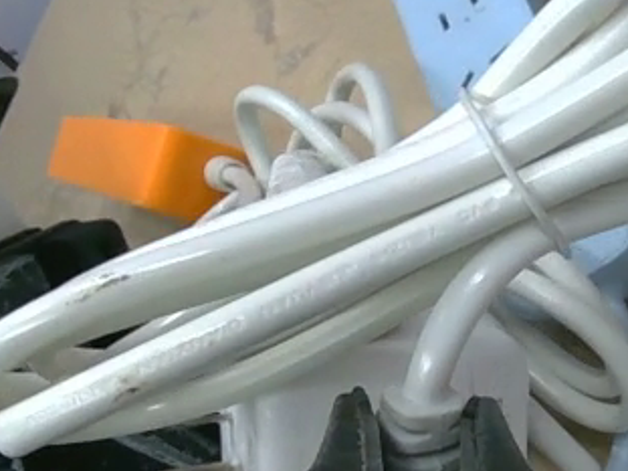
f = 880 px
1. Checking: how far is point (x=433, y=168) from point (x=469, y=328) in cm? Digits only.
2
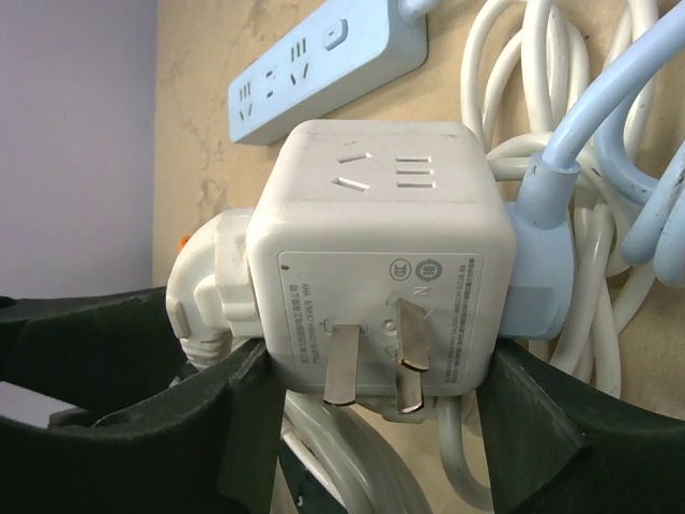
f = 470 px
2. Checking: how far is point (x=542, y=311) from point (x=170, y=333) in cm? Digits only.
12
